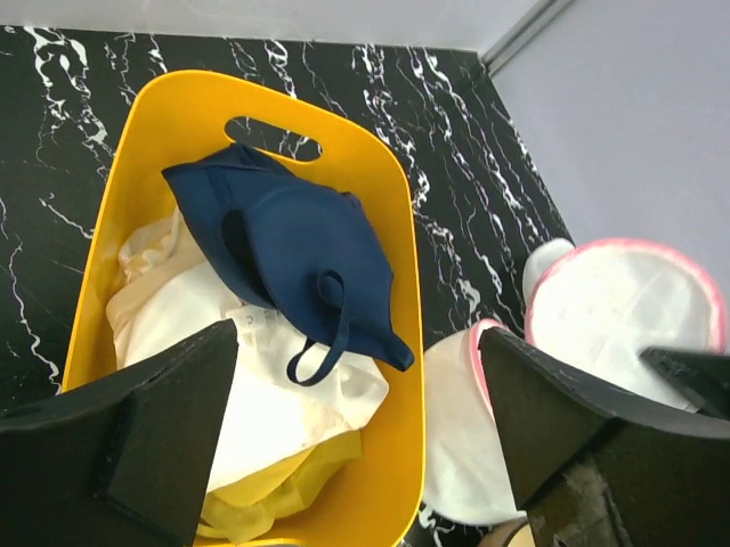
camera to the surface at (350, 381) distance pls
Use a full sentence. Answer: The camera sees the surface at (350, 381) at a depth of 12.6 inches.
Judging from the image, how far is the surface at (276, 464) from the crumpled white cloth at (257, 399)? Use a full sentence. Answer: Measured in 3D, the distance from the surface at (276, 464) to the crumpled white cloth at (257, 399) is 2.0 inches.
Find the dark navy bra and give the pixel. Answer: (302, 245)
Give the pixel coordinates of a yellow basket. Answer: (137, 148)
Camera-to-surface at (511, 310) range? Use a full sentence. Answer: Seen from the camera, the surface at (511, 310) lies at a depth of 22.0 inches.
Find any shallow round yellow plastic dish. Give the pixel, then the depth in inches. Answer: I can't see the shallow round yellow plastic dish here.
